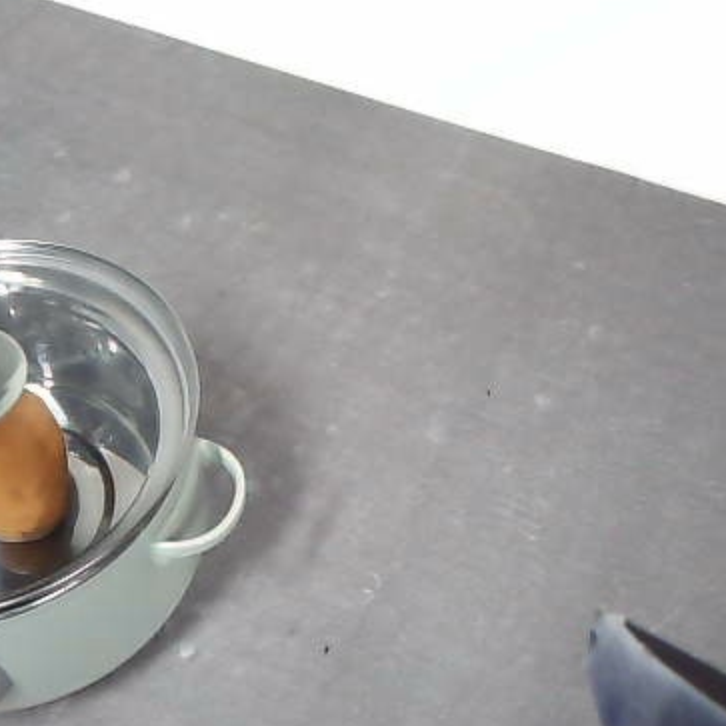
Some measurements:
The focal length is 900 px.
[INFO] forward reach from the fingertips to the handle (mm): 347
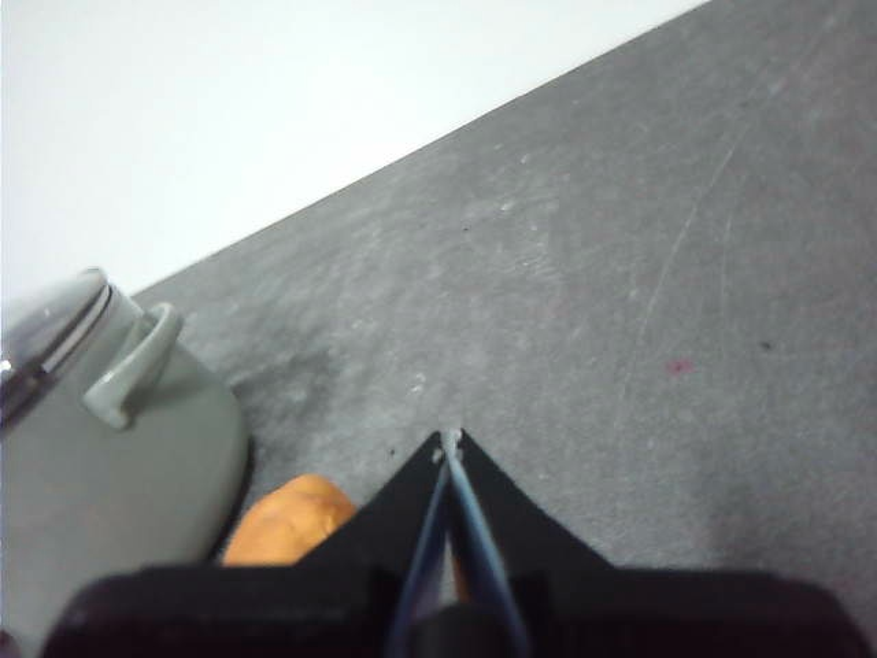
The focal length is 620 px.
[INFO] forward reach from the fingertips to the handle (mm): 145
